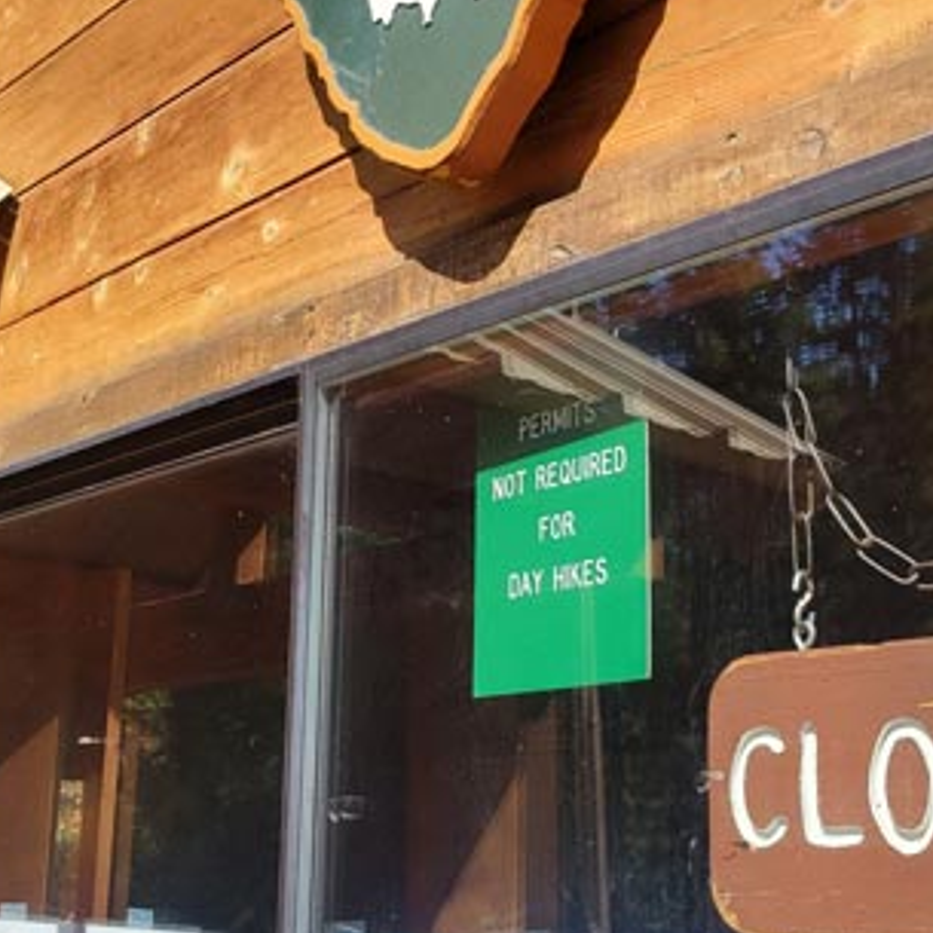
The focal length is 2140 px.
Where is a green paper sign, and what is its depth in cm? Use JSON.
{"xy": [561, 555], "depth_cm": 180.6}
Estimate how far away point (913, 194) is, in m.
1.538
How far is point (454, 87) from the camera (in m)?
1.819
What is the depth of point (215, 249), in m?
2.237
